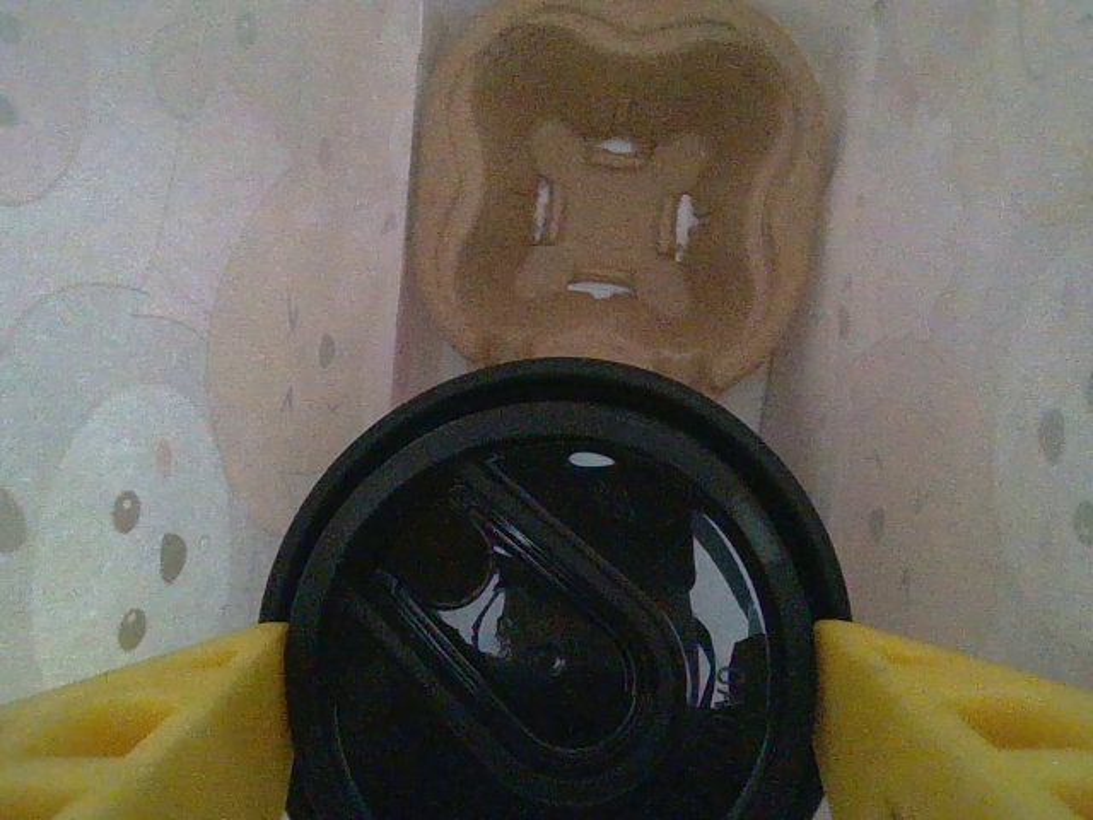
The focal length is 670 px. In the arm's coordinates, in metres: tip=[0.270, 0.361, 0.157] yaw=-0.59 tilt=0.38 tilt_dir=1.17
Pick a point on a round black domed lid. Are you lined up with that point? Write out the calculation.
Round black domed lid: at (547, 581)
Spot straight below the gripper: (556, 655)
Offset right in the picture ≈ -0.001 m
Offset up in the picture ≈ 0.011 m
Picture right, in the arm's axes = (cos(yaw), sin(yaw)) = (cos(-0.59), sin(-0.59)) = (0.831, -0.556)
Picture up, in the arm's axes = (-sin(yaw), cos(yaw)) = (0.556, 0.831)
Move = offset right * picture right + offset up * picture up = -0.001 * (0.831, -0.556) + 0.011 * (0.556, 0.831) = (0.005, 0.010) m
Goal = tip + move = (0.270, 0.361) + (0.005, 0.010) = (0.275, 0.371) m
Distance to move = sqrt(0.005^2 + 0.010^2) = 0.011 m
Lined up (within 0.02 m)? 0.011 < 0.02, so yes
